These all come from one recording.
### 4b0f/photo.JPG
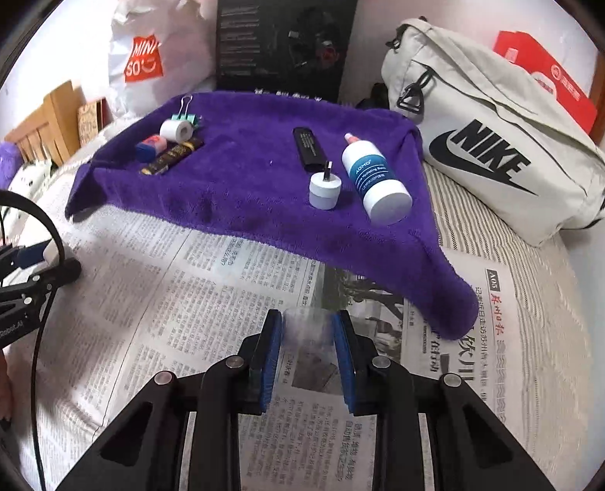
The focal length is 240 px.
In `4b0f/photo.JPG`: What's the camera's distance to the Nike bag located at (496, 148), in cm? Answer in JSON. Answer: {"result_cm": 17.7}
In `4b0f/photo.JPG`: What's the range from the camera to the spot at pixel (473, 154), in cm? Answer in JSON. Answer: {"result_cm": 20.1}
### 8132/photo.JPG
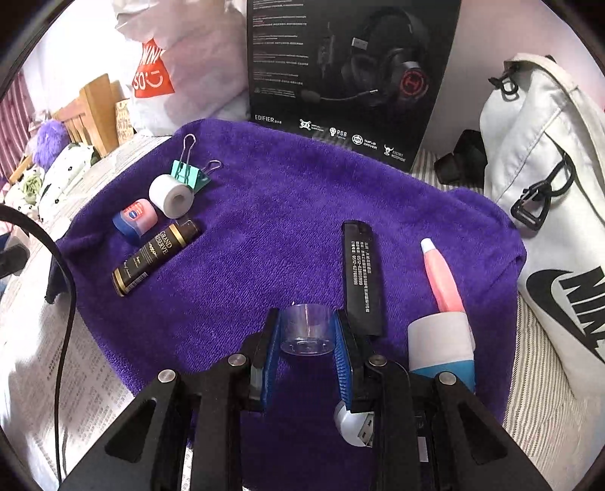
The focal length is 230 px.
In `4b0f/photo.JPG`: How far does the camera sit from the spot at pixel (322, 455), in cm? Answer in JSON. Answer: {"result_cm": 8.3}
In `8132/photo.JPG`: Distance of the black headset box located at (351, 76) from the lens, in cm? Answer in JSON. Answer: {"result_cm": 16.9}
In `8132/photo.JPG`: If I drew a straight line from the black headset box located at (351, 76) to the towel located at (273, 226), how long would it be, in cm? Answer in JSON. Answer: {"result_cm": 16.4}
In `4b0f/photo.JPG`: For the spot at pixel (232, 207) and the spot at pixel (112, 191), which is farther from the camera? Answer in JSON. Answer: {"result": "spot at pixel (112, 191)"}
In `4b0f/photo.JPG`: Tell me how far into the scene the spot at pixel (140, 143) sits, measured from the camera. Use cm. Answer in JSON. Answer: {"result_cm": 20.4}
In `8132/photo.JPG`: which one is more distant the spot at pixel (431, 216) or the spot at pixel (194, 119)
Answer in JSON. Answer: {"result": "spot at pixel (194, 119)"}
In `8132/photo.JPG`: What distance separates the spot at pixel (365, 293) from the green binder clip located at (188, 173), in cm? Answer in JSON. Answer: {"result_cm": 17.2}
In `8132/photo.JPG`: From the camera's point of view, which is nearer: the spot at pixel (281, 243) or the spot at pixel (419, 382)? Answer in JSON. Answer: {"result": "spot at pixel (419, 382)"}
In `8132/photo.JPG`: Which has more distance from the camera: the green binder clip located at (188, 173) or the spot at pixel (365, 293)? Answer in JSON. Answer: {"result": "green binder clip located at (188, 173)"}
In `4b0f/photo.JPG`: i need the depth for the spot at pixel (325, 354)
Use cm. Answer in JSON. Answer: {"result_cm": 12.0}
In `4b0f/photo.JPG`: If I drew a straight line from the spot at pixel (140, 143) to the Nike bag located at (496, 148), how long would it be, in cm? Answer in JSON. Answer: {"result_cm": 39.0}
